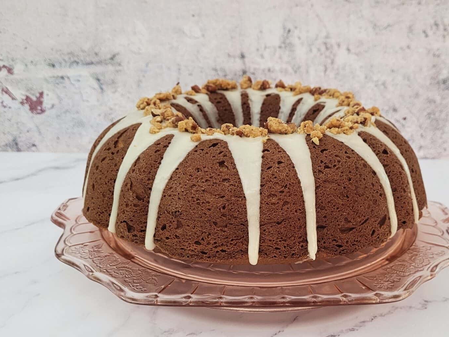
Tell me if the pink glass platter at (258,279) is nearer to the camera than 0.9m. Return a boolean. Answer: true
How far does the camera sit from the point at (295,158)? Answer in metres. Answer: 0.558m
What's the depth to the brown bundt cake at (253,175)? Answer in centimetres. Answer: 54.8cm
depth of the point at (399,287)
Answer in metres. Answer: 0.531m
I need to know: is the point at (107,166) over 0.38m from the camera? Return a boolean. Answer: true
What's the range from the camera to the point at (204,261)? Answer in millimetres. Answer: 556mm
